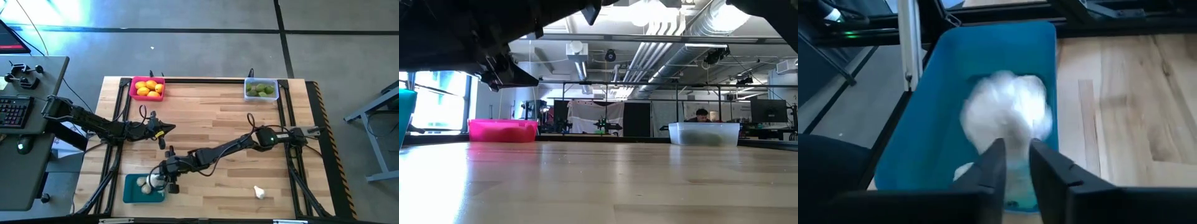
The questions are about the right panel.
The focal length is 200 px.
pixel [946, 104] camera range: 9.2 inches
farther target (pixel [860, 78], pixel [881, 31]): pixel [860, 78]
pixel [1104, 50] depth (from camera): 10.4 inches
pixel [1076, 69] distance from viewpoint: 10.0 inches
